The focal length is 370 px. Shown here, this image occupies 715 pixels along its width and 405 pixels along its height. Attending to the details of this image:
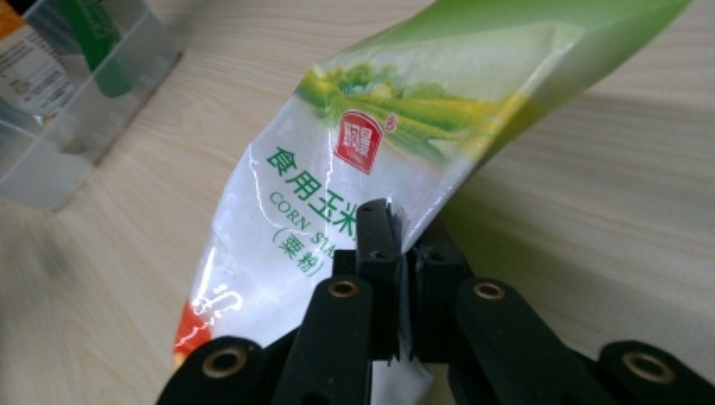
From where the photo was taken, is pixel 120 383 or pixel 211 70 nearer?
pixel 120 383

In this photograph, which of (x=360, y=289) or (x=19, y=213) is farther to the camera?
(x=19, y=213)

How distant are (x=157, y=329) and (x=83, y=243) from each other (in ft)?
0.47

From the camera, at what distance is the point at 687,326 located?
119 millimetres

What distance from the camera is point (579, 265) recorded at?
0.462 feet

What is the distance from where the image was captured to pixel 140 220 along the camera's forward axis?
0.28 meters

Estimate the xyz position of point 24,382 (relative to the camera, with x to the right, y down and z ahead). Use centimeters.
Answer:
(-22.5, 12.1, 24.7)

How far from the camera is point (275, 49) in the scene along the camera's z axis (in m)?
0.32

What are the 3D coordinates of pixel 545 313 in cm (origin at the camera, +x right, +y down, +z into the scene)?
(7.1, 4.2, 13.8)

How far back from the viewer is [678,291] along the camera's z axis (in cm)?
12.4

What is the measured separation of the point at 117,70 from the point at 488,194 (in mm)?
360

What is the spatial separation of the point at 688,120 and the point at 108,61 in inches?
16.67

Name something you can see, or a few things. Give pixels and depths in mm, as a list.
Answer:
- green-and-white bag [354,169]: 149 mm

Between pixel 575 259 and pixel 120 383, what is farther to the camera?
pixel 120 383

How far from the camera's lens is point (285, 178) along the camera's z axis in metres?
0.18

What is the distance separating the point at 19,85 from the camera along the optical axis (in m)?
0.32

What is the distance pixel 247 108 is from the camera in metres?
0.29

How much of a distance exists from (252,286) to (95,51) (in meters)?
0.30
